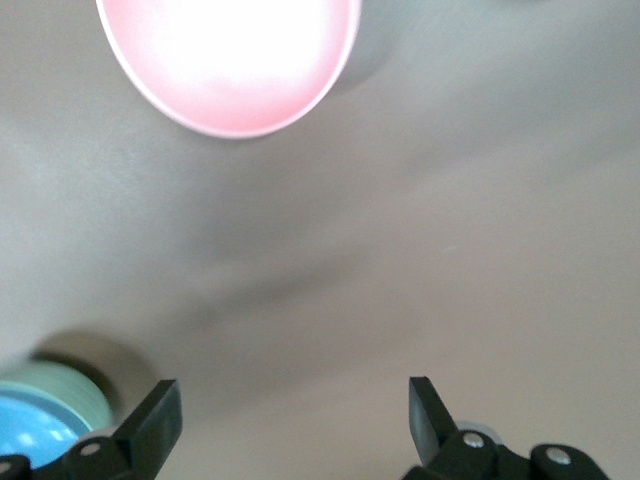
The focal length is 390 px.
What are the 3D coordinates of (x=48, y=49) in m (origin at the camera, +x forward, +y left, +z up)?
(0.267, 0.191, 0.134)

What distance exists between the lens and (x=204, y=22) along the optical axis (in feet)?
0.807

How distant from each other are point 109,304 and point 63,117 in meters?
0.168

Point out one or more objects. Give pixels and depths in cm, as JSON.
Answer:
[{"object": "small light-blue cup", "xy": [35, 430], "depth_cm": 31.4}, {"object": "pink bowl", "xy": [230, 60], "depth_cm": 25.7}]

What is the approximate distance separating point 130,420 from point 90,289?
0.925 feet

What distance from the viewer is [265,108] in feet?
0.860

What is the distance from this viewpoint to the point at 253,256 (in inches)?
12.95

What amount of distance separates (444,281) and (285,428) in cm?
23.9

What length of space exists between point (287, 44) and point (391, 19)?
0.069 m

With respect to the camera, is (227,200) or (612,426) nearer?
(227,200)

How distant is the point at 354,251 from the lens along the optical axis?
322mm

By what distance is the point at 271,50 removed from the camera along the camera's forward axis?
254 mm

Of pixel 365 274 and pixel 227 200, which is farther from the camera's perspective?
pixel 365 274

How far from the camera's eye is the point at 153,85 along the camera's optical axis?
0.235 metres

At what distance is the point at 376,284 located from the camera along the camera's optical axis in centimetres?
33.4

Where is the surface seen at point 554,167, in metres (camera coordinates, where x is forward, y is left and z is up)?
(0.282, -0.170, 0.054)

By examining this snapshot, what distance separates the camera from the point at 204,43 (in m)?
0.251
